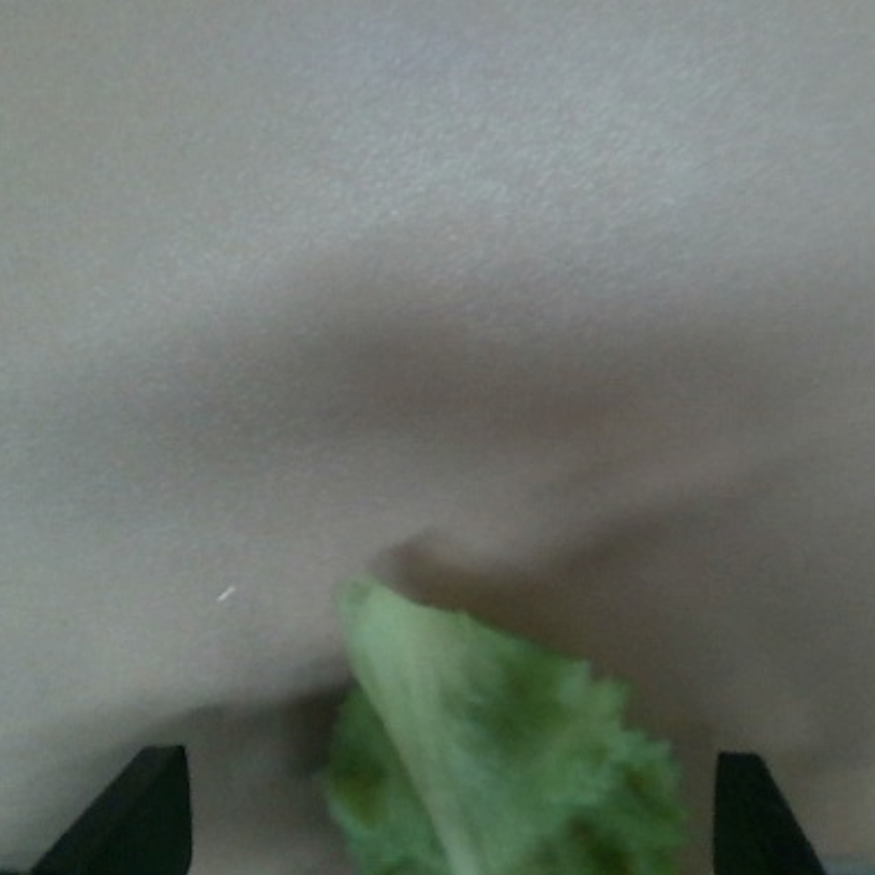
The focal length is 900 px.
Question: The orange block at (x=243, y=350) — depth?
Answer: I don't see the orange block anywhere in the frame.

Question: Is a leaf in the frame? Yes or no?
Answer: yes

